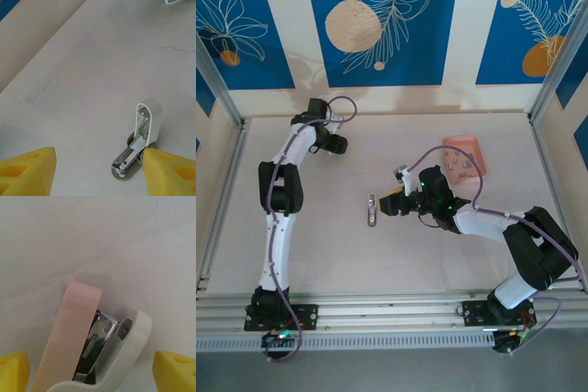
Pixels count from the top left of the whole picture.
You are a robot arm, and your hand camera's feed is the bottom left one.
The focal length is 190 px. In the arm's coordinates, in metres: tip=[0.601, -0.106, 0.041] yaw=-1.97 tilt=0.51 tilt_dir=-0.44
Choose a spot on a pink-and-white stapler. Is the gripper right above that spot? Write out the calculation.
Pink-and-white stapler: at (73, 334)
Spot straight below the gripper: (91, 361)
Gap right in the image ≈ -0.008 m
Gap up in the image ≈ 0.015 m
Image right, in the arm's axes = (cos(yaw), sin(yaw)) = (cos(-1.97), sin(-1.97)) = (-0.389, -0.921)
Image up, in the arm's axes = (-sin(yaw), cos(yaw)) = (0.921, -0.389)
Move = gap right × image right + gap up × image up = -0.008 × (-0.389, -0.921) + 0.015 × (0.921, -0.389) = (0.017, 0.002) m
Goal = tip + move = (0.601, -0.106) + (0.017, 0.002) = (0.618, -0.104) m
Distance to move = √(0.017² + 0.002²) = 0.017 m
Lined up (within 0.02 m)? 0.017 < 0.02, so yes
